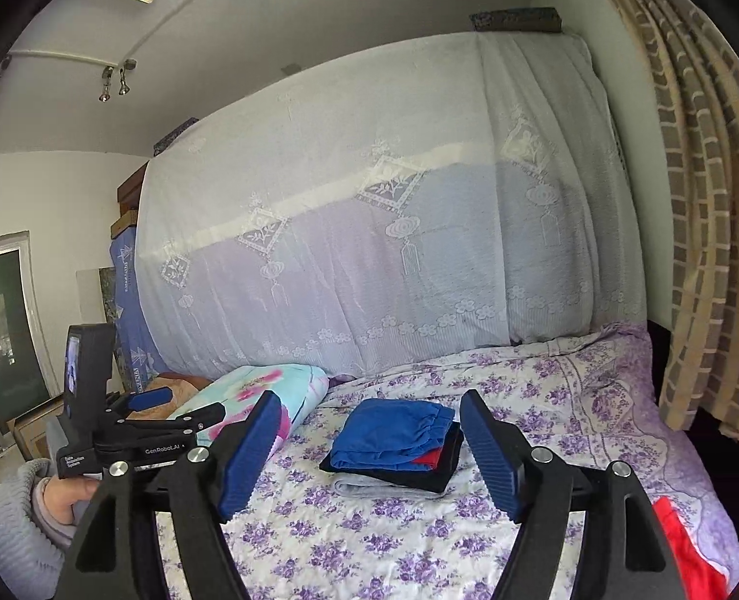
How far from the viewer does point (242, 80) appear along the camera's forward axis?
1221 mm

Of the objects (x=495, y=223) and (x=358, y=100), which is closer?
(x=495, y=223)

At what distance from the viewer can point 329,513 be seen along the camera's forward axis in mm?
473

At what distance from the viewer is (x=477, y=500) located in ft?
1.422

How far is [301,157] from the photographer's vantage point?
0.869 metres

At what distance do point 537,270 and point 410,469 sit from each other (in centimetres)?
54.2

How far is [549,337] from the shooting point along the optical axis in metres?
0.692

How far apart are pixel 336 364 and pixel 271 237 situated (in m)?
0.465

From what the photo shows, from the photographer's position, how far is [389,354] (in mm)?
867

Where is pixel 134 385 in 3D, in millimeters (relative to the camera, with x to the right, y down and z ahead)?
(-1417, 490, 1344)

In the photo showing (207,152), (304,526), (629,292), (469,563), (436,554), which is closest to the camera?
(469,563)

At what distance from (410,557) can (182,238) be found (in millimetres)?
1246

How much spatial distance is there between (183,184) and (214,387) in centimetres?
83.2

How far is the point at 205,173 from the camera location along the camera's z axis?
97.9 cm

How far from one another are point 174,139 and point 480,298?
4.796ft

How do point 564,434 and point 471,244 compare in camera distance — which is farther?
point 471,244

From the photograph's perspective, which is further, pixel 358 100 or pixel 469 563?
pixel 358 100

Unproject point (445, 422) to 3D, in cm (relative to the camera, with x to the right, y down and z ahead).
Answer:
(14.6, 23.1, 52.4)

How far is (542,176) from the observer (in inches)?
24.69

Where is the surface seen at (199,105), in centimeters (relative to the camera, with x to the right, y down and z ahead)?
(-102.8, -119.8, 132.3)

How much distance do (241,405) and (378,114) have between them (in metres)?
0.936

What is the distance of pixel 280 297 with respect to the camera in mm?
951

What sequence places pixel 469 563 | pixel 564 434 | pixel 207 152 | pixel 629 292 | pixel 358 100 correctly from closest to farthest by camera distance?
pixel 469 563, pixel 564 434, pixel 629 292, pixel 358 100, pixel 207 152
